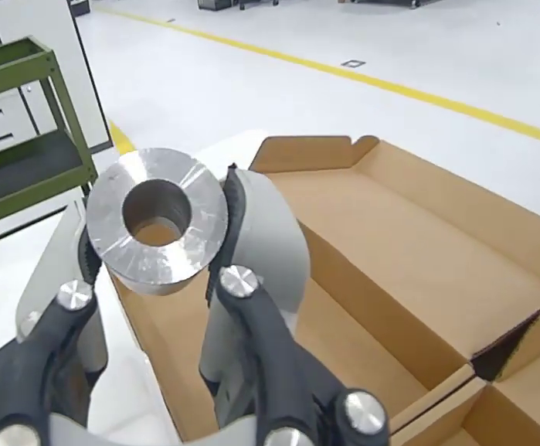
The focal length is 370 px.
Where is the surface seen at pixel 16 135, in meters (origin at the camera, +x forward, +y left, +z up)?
(1.577, 1.250, 0.430)

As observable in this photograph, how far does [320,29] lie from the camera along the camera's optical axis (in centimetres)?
296.5

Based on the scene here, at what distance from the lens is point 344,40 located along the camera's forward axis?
2.740m

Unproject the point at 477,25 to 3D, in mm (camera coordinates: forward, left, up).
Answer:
(2677, -1350, 1288)

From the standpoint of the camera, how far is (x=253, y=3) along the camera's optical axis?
155.08 inches

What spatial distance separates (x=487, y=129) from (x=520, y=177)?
1.098ft

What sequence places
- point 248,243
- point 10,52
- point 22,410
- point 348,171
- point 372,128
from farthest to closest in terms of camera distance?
point 372,128, point 10,52, point 348,171, point 248,243, point 22,410

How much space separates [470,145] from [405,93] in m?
0.517

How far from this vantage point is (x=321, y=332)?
15.75 inches

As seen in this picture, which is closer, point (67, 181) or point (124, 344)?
point (124, 344)

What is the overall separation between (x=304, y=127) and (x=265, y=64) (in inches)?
37.50

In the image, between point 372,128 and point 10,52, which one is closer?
point 10,52

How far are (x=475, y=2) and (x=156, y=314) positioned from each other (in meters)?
3.584

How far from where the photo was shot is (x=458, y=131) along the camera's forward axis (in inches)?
68.46

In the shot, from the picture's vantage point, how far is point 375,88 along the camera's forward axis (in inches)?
83.06

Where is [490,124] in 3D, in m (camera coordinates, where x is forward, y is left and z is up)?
(1.768, -0.914, 0.412)

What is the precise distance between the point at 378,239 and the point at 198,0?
14.841ft

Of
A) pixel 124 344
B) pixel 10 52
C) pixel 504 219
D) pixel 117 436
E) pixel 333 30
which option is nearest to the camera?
pixel 117 436

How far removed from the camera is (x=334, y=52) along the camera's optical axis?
8.442 feet

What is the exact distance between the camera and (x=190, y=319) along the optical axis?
16.16 inches

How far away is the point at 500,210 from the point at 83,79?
1.852 metres

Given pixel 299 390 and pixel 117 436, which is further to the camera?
pixel 117 436

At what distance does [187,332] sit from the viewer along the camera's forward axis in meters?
0.399
